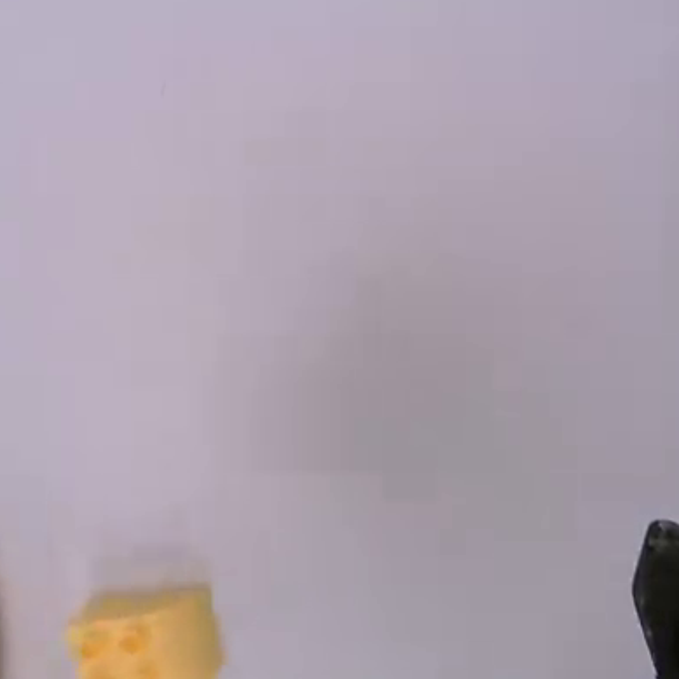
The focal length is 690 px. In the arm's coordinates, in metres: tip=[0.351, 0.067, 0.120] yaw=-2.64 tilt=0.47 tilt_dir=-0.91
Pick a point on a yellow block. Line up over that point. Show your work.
Yellow block: at (145, 646)
Spot straight below the gripper: (342, 411)
Error right in the picture ~ -0.071 m
Error up in the picture ~ -0.081 m
Picture right, in the arm's axes = (cos(yaw), sin(yaw)) = (cos(-2.64), sin(-2.64)) = (-0.877, -0.481)
Picture up, in the arm's axes = (-sin(yaw), cos(yaw)) = (0.481, -0.877)
Move = error right * picture right + error up * picture up = -0.071 * (-0.877, -0.481) + (-0.081) * (0.481, -0.877) = (0.023, 0.105) m
New position = tip + move = (0.351, 0.067) + (0.023, 0.105) = (0.374, 0.172) m
Distance to move = sqrt(0.023**2 + 0.105**2) = 0.107 m
Lined up before the move (within 0.02 m)? 0.107 >= 0.02, so no
